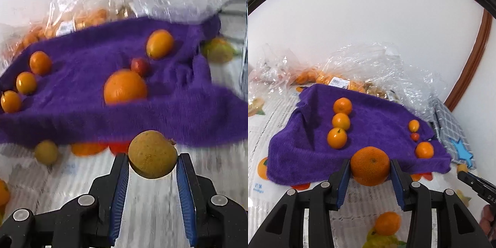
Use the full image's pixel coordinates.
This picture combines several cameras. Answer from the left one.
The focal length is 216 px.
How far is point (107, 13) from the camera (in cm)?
41.1
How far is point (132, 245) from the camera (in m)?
0.13
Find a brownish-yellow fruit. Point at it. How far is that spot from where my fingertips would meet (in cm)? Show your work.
Where the fingertips would meet: pixel (154, 163), depth ≈ 12.9 cm
Brownish-yellow fruit: pixel (153, 153), depth ≈ 11.0 cm
Forward = object depth − fingertip depth = 11.0 − 12.9 = -1.9 cm
Right of the fingertips ≈ -0.1 cm
Down from the fingertips ≈ -1.1 cm
Total distance = √(forward² + right² + down²) = √((-1.9)² + (-0.1)² + (-1.1)²) = 2.2 cm
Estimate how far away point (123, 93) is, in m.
0.20
